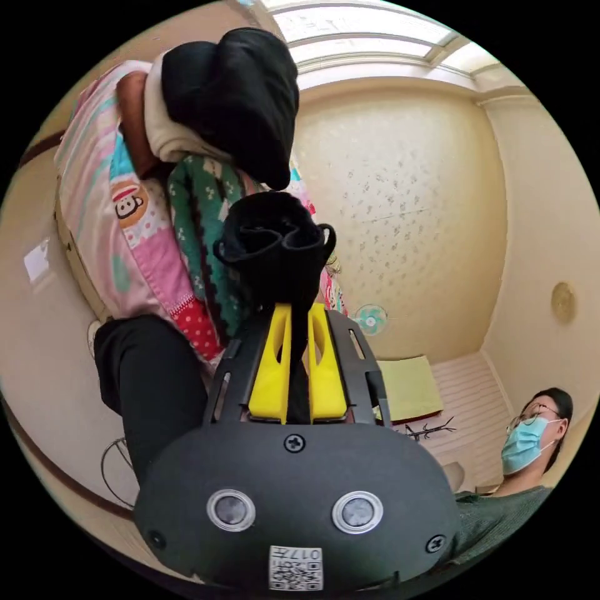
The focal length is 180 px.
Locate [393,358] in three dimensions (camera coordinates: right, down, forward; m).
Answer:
(1.563, 0.890, 2.693)

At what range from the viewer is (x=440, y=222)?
141.9 centimetres

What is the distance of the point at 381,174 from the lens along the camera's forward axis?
4.356 ft

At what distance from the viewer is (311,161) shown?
4.517 feet

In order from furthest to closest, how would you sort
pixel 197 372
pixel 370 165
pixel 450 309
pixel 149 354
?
pixel 450 309
pixel 370 165
pixel 197 372
pixel 149 354

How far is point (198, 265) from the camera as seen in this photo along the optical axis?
246 millimetres

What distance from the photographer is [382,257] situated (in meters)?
1.828

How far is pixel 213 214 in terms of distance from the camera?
0.689ft

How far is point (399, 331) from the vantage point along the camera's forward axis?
7.764 feet

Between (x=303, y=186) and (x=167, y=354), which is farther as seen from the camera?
(x=303, y=186)

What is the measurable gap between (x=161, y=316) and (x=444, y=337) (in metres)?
3.252

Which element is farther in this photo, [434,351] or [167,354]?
[434,351]

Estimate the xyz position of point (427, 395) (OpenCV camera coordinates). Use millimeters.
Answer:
(1865, 1325, 2010)

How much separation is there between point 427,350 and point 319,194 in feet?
9.237

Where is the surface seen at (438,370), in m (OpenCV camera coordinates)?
(2.410, 1.129, 2.432)

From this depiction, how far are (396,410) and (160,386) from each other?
273.6 cm

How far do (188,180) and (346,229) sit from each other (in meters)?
1.775

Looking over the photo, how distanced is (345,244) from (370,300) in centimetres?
81.1

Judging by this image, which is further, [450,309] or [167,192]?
[450,309]

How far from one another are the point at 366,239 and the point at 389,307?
3.182 ft

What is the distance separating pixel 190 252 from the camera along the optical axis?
240mm

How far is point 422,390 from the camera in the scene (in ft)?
6.894

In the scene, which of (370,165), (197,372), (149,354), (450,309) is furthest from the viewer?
(450,309)
